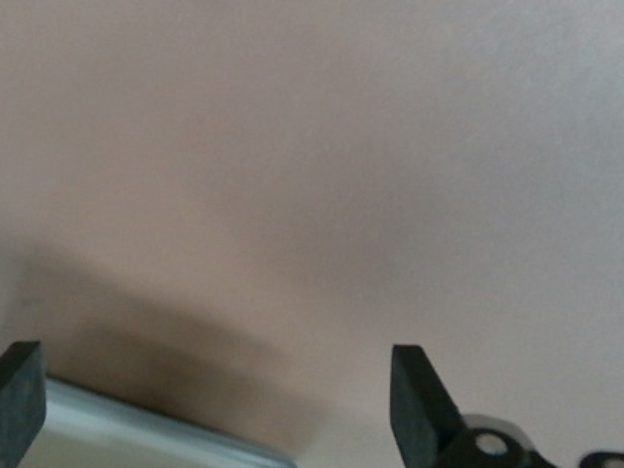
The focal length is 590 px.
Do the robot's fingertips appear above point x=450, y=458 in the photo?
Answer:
yes
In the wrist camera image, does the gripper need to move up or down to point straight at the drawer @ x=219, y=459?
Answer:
down
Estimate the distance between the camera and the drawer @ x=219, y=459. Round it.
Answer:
20 inches
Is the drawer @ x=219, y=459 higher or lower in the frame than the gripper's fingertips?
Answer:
lower
